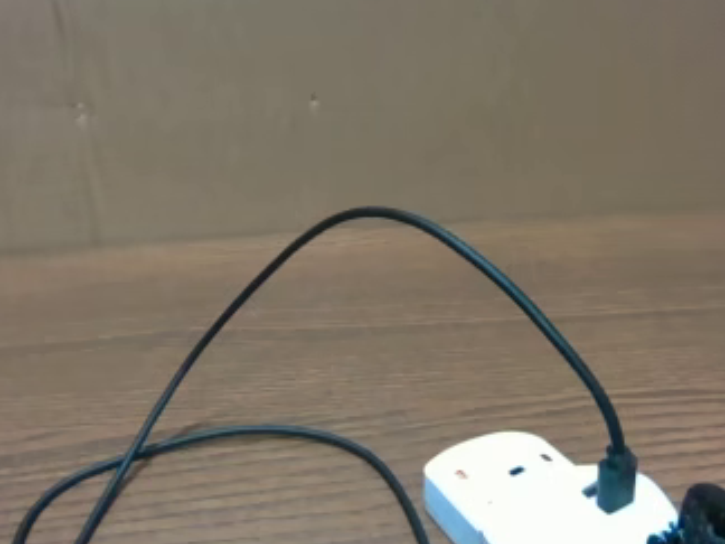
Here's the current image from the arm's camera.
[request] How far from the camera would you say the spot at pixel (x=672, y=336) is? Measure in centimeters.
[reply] 45.6
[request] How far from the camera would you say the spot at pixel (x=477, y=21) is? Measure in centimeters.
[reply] 55.9
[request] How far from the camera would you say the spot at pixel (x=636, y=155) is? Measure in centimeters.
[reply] 61.7
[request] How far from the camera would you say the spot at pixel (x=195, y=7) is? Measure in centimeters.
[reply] 54.2
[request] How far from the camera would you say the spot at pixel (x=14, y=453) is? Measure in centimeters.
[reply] 38.2
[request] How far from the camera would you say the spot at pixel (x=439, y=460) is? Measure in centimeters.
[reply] 33.0
